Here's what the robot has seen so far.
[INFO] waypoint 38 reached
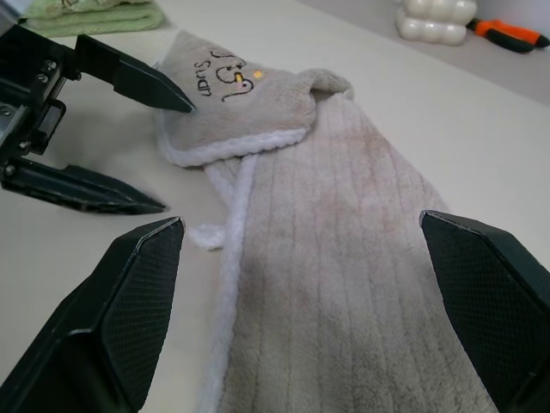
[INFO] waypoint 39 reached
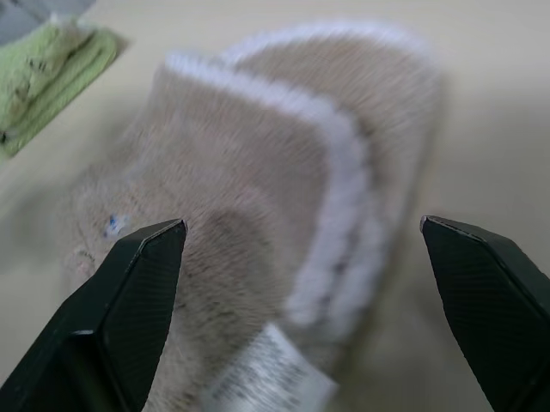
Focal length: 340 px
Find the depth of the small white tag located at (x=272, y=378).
8.5 centimeters

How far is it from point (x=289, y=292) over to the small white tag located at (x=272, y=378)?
2.3 centimeters

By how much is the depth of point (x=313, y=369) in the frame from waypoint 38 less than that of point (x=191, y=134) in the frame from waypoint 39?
2.7 centimeters

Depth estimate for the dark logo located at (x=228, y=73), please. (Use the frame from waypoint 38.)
26.5 centimeters

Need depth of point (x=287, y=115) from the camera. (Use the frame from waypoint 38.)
23.2 centimeters

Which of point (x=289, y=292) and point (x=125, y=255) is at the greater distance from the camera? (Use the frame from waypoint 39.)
Point (x=289, y=292)

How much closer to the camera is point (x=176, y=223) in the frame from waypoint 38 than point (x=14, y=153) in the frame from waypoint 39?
22.2 centimeters

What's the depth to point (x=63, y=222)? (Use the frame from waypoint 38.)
16.4 centimeters

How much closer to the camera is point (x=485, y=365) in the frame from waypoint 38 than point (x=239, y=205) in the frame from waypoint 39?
4.5 centimeters

